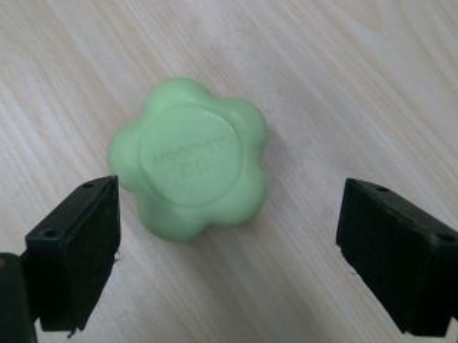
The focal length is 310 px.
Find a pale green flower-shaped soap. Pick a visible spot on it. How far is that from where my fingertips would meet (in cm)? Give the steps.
Where the fingertips would meet: at (222, 195), depth ~ 11.2 cm
Pale green flower-shaped soap: at (185, 153), depth ~ 11.5 cm
Forward = object depth - fingertip depth = 11.5 - 11.2 = 0.3 cm
Right of the fingertips ~ -1.4 cm
Down from the fingertips ~ -1.5 cm
Total distance = sqrt(forward**2 + right**2 + down**2) = sqrt(0.3**2 + (-1.4)**2 + (-1.5)**2) = 2.1 cm
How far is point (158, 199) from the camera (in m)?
0.11
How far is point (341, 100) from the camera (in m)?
0.15
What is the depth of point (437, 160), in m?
0.15
